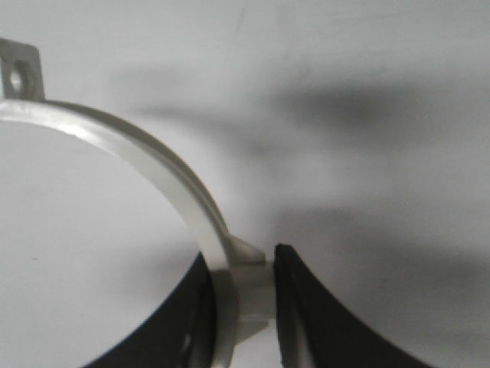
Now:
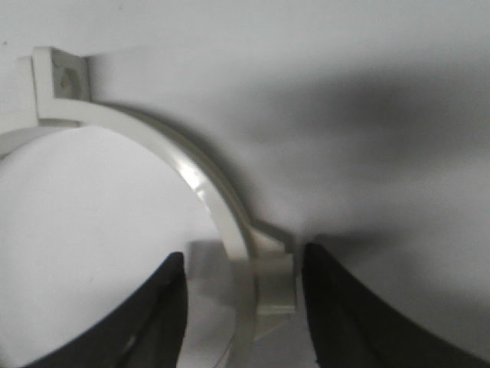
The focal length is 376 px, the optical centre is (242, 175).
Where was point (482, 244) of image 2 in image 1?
[150, 204]
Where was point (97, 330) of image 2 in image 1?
on the gripper
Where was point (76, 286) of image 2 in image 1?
out of view
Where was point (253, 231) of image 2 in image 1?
moved
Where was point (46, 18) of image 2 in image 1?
out of view
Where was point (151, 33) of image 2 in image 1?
out of view
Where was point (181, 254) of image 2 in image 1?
on the gripper
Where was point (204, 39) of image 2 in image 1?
out of view
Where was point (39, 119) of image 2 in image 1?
out of view
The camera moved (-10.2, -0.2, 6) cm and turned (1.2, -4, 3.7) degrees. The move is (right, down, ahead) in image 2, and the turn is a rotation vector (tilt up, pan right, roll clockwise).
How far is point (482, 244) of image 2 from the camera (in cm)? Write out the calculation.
Match in image 1: (150, 204)
Lens distortion: small
Corrected for the turn = (150, 204) rotated by (-1.2, 4, -3.7) degrees = (180, 216)
Parallax in x = 180 − 482 = -302 px
Pixels from centre = 180 − 242 = -62 px
Depth = (focal length × move right − pixels from centre × move ahead) ÷ parallax = (376 × (-10.2) − (-62) × 6) ÷ (-302) = (-3835.2 − (-372)) ÷ (-302) = -3463.2 ÷ (-302) = 11.5 cm
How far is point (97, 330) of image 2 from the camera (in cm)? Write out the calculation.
Match in image 1: it moves with the camera, so can't triangulate
Depth ≈ 7.4 cm
